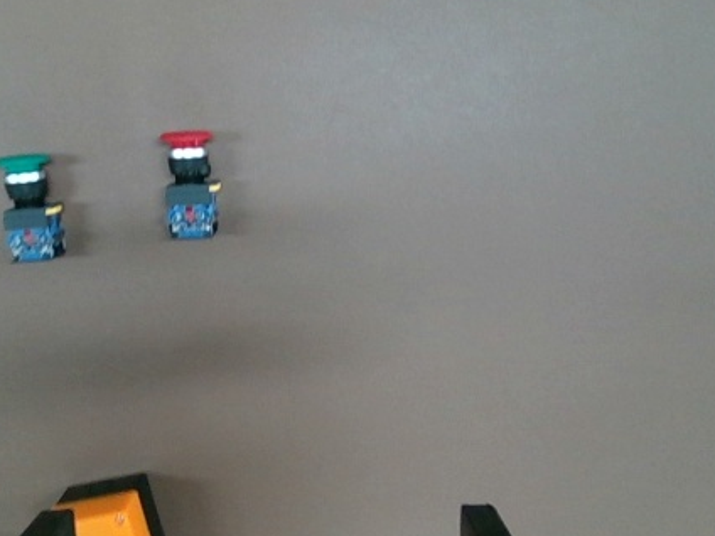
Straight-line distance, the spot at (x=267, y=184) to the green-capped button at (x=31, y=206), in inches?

Roughly 7.0 inches.

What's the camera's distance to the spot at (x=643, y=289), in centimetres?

I'd estimate 53.7 centimetres.

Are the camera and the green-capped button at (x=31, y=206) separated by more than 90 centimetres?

No

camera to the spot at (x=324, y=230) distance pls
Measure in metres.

Depth: 0.511 metres.

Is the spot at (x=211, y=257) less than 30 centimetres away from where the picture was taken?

No

